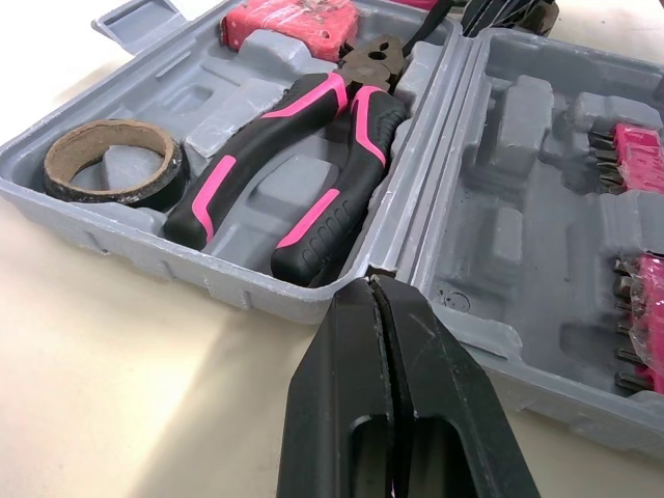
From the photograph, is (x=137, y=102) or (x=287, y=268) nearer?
(x=287, y=268)

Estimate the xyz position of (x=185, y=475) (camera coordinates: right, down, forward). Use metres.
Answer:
(-0.035, 0.053, 0.095)

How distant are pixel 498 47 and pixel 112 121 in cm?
18.8

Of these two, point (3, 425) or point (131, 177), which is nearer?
point (3, 425)

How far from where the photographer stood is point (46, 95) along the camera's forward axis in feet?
0.640

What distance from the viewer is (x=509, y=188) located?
6.19 inches

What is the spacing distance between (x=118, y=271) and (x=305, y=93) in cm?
9.3

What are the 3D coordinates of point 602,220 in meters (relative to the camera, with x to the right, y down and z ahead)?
(0.088, -0.009, 0.135)

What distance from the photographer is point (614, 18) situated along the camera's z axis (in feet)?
1.037

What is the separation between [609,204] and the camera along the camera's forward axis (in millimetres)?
138

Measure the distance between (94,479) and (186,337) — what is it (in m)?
0.039

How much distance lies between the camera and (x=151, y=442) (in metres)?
0.099

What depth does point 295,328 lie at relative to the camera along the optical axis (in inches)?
4.66

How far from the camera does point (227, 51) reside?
0.660 ft

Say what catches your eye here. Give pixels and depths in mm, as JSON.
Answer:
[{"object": "tape roll", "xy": [136, 193], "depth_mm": 122}, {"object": "pliers", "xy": [353, 176], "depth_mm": 130}]

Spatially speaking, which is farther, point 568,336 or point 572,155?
point 572,155

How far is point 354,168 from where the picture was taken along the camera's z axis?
133 mm

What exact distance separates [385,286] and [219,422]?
2.16 inches
